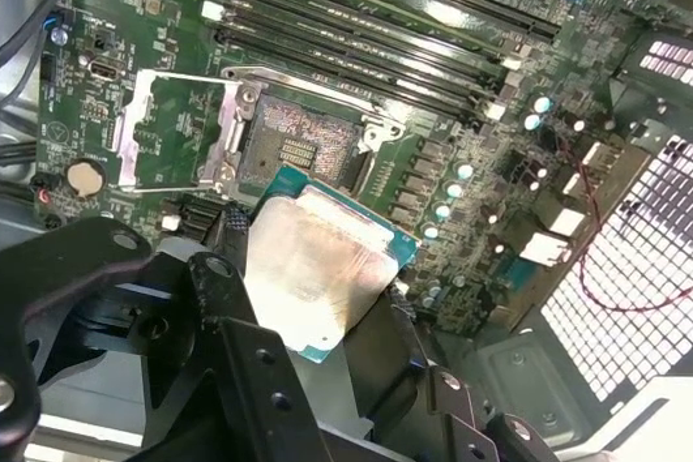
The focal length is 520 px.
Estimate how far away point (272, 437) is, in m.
0.070
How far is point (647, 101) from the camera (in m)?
0.254
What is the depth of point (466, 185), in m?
0.302
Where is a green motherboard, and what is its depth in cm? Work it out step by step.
Position in the image: (433, 105)
Opposite edges: (37, 163), (608, 163)
Apparent span = 608 − 37 = 571 px
Real span ≈ 31.9 cm
Distance = focal length × real span / apparent span = 520 × 31.9 / 571 = 29.1 cm
